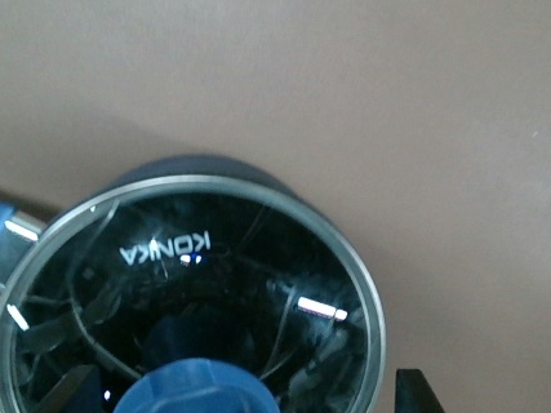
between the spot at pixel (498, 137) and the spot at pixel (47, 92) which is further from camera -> The spot at pixel (498, 137) is the more distant one.
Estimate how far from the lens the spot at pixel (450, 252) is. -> It's 32.7 cm away.
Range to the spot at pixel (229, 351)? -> Somewhere near 21.6 cm.
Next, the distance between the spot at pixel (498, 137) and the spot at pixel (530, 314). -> Roughly 12.9 cm in a straight line.
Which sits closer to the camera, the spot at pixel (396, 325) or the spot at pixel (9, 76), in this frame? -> The spot at pixel (9, 76).
